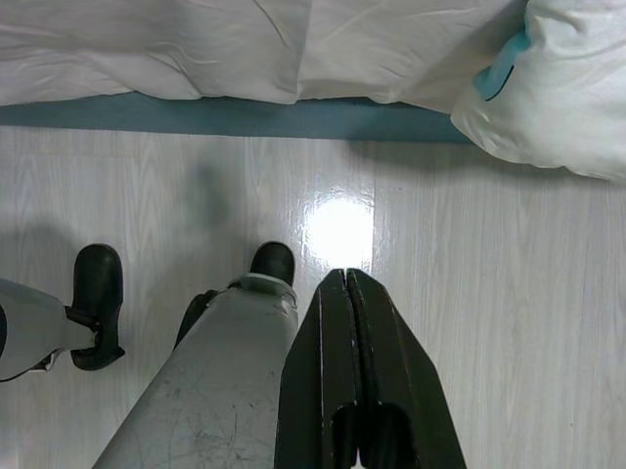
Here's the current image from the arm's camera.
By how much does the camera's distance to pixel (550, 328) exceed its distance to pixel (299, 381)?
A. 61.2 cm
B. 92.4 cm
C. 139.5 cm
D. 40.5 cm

A

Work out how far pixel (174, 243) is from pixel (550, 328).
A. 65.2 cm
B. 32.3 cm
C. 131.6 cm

A

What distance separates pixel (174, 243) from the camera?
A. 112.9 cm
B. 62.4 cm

B

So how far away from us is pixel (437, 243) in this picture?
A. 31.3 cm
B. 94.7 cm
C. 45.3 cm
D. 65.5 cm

D

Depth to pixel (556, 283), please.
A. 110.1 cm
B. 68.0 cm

B

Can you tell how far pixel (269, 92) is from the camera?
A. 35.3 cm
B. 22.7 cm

A

